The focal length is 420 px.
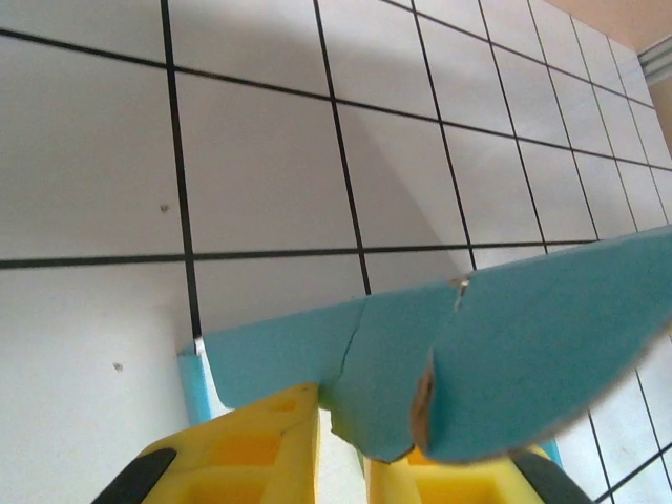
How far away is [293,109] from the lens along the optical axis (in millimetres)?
246

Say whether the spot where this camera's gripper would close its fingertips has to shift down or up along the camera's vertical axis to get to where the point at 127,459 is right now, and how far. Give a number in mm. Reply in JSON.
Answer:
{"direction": "down", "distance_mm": 46}

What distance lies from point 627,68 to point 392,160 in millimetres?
531

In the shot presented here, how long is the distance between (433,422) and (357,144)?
228mm

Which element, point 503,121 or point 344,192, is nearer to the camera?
point 344,192

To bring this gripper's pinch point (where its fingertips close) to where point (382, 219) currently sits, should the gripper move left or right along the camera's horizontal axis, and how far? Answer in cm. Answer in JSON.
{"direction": "right", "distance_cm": 2.9}

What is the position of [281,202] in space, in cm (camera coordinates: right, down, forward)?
(-2.8, -2.8, 22.7)

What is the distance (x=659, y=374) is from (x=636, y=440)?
0.092 m

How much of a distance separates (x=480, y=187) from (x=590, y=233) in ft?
0.534

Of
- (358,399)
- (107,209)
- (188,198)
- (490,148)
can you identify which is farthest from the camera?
(490,148)

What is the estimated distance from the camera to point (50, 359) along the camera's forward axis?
0.155m

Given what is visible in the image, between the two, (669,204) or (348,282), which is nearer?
(348,282)

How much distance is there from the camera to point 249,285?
20.5 centimetres

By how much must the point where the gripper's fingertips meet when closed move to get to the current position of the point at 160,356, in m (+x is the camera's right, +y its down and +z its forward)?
(-0.075, 0.009, 0.082)

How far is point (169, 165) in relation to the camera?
19.8cm

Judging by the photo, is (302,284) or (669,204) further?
(669,204)

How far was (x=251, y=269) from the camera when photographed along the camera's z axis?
0.208 metres

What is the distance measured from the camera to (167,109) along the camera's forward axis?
0.670ft

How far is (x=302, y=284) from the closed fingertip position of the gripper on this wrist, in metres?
0.130

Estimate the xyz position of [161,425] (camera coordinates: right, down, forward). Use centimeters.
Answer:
(-7.1, 7.0, 16.9)

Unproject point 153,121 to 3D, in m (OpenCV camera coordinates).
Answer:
(-0.087, -0.064, 0.199)

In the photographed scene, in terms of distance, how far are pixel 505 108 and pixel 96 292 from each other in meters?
0.362

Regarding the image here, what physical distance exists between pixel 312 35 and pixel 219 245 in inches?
6.31

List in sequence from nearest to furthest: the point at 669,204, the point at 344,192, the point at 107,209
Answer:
the point at 107,209 < the point at 344,192 < the point at 669,204

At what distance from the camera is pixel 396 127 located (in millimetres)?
292

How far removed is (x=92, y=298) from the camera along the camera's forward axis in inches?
6.59

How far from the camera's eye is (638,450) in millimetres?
357
